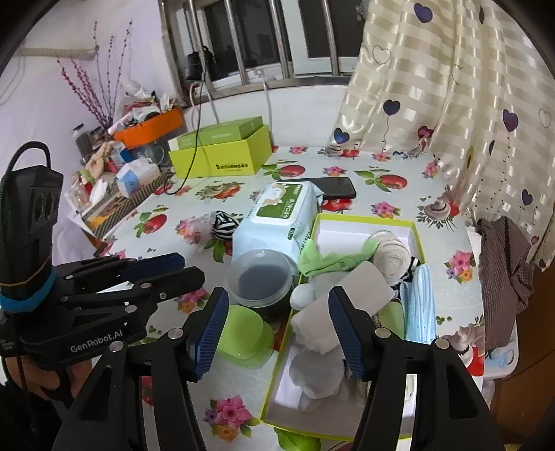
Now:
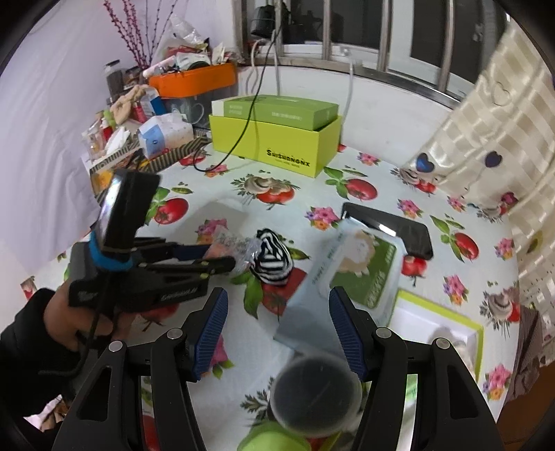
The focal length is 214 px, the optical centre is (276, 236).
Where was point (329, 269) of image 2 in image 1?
[256, 207]
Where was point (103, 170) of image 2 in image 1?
[93, 217]
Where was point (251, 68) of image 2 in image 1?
[192, 108]
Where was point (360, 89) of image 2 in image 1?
[275, 98]
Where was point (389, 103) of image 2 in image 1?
[299, 101]
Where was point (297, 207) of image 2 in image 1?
[243, 195]
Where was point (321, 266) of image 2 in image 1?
[251, 209]
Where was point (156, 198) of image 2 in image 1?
[141, 220]
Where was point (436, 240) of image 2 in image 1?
[360, 185]
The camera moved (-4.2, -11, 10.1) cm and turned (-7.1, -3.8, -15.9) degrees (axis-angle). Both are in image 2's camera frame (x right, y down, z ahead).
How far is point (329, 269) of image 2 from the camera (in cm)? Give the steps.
Match in image 1: (256, 207)
Lens distortion: small
Without the rotation = (256, 207) rotated by (7.1, 3.8, 15.9) degrees = (282, 177)
Disparity in y = 177 - 269 = -92 px
Pixels from centre = 177 - 236 = -59 px
Depth = (focal length * move down - pixels from centre * move ahead) / disparity = (214 * (-11) - (-59) * 10.1) / (-92) = (-2354 - (-595.9)) / (-92) = -1758.1 / (-92) = 19.1 cm
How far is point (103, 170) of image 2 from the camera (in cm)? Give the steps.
Match in image 1: (93, 217)
Lens distortion: too large to triangulate
Depth ~ 46.8 cm
